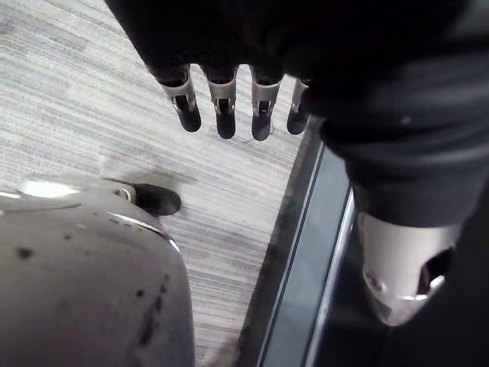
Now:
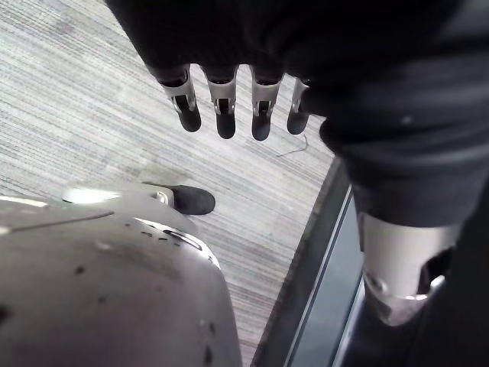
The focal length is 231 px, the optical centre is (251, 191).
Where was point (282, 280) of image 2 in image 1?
[260, 265]
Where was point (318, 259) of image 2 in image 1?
[290, 239]
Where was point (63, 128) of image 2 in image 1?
[12, 132]
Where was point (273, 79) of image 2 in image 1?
on the gripper
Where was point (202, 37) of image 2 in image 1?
on the gripper
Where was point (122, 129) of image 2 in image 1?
[76, 127]
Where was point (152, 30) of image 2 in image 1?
on the gripper
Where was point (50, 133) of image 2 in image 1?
[0, 139]
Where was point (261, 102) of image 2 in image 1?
on the gripper
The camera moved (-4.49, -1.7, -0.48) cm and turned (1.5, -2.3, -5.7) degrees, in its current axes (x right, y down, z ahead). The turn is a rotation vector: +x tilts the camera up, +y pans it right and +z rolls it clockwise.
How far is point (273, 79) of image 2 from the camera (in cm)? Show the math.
Match in image 1: it moves with the camera, so can't triangulate
Depth by eye ≈ 12.6 cm
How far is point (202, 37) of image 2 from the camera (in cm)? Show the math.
Match in image 1: it moves with the camera, so can't triangulate
Depth by eye ≈ 7.8 cm
